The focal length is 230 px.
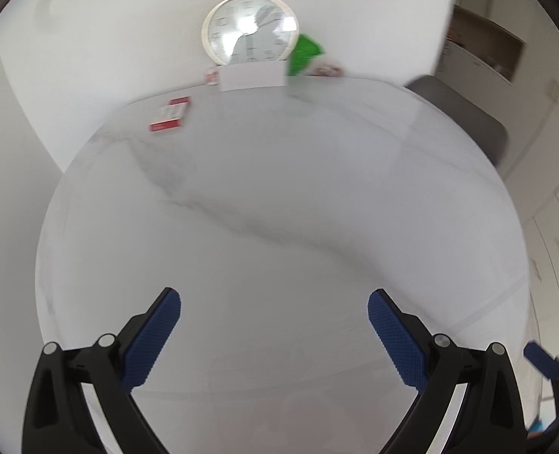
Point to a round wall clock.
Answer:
(250, 29)

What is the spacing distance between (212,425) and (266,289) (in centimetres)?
20.5

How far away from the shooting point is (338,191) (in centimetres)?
40.0

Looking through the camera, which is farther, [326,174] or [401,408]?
[326,174]

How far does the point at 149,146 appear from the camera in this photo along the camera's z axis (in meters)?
0.472

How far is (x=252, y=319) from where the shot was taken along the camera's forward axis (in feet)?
0.934

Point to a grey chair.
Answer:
(463, 112)

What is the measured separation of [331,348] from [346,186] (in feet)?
0.894

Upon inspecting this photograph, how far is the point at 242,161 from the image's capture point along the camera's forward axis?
435 millimetres

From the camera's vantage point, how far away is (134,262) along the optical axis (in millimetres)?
321

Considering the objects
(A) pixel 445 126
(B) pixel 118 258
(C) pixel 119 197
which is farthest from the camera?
(A) pixel 445 126

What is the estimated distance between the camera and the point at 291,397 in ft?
0.756

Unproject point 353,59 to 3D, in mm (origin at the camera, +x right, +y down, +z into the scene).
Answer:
(254, -570, 618)

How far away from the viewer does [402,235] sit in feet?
1.159

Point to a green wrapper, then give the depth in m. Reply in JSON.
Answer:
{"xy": [303, 53], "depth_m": 0.544}

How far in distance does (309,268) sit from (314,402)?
18.5 cm

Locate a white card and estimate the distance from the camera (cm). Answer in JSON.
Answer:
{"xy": [252, 76], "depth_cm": 55.8}

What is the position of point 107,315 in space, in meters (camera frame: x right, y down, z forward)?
(-0.266, 0.138, 0.271)

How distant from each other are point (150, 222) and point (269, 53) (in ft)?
1.767

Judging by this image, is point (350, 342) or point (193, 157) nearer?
point (350, 342)

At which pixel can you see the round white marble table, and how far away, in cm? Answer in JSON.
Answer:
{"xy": [278, 210], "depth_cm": 37.6}

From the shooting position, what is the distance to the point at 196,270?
0.319 m
